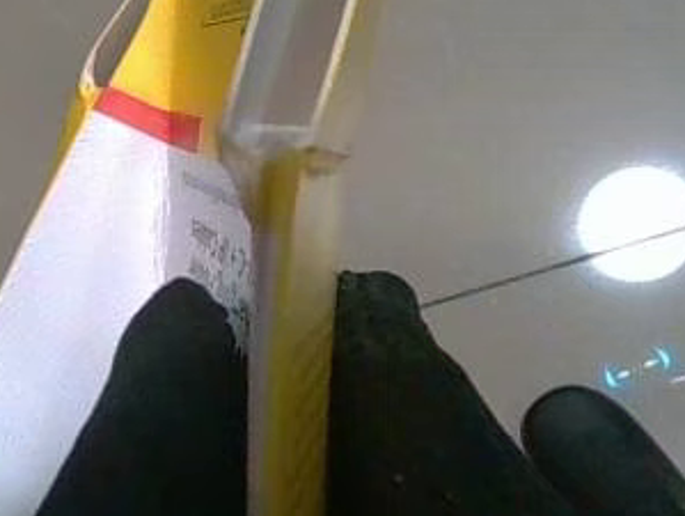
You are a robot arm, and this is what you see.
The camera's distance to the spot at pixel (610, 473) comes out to 56 centimeters.
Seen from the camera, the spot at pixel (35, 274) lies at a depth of 13 centimeters.
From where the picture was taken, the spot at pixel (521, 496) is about 6 centimeters away.
